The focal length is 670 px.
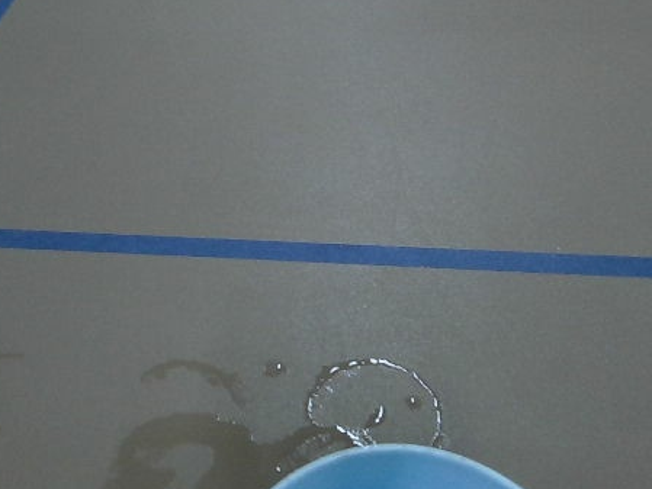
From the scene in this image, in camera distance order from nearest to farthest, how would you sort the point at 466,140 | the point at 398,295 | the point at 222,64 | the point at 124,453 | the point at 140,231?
the point at 124,453 < the point at 398,295 < the point at 140,231 < the point at 466,140 < the point at 222,64

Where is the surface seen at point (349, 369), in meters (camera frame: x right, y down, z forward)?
(0.008, 0.045, 0.242)

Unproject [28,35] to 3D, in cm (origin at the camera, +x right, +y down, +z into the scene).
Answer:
(-17.0, -12.0, 38.0)

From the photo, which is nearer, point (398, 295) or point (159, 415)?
point (159, 415)

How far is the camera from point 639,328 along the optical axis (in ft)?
0.822

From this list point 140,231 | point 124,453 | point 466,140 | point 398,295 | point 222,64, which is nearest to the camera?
point 124,453

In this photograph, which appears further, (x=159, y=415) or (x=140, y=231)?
(x=140, y=231)

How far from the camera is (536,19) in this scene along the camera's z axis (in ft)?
1.233

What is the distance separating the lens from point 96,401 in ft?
0.773

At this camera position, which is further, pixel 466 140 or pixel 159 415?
pixel 466 140

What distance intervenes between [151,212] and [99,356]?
0.236 ft

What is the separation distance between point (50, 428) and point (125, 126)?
0.516 feet

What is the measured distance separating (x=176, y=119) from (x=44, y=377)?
145 millimetres

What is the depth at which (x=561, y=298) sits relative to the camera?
260 millimetres

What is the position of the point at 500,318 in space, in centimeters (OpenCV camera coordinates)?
(6.6, 2.8, 25.5)

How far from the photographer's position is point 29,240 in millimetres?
284

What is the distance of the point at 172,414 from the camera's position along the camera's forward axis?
0.232 meters

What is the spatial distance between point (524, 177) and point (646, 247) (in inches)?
2.27

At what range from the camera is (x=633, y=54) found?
0.354m

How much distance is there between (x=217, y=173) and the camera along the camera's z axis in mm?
306

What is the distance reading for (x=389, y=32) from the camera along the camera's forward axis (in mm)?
372

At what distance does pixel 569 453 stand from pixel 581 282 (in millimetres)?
71

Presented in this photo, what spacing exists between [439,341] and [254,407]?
0.072m
